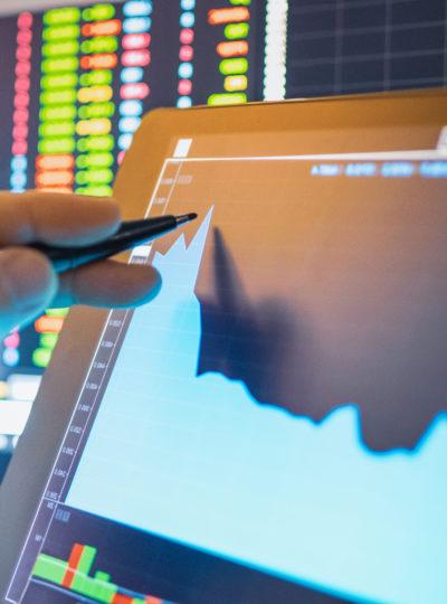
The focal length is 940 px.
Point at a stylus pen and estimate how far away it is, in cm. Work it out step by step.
Pixel: (113, 243)
Edge pixels: (48, 258), (196, 216)
Size in the image = √((196 - 48)² + (258 - 216)²) = 154 px
Actual size ≈ 5.2 cm
Distance from the camera = focal length · actual size / size in the image = 940 · 5.2 / 154 = 31.7 cm
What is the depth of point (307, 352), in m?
0.310
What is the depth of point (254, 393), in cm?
31.2
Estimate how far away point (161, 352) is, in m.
0.340
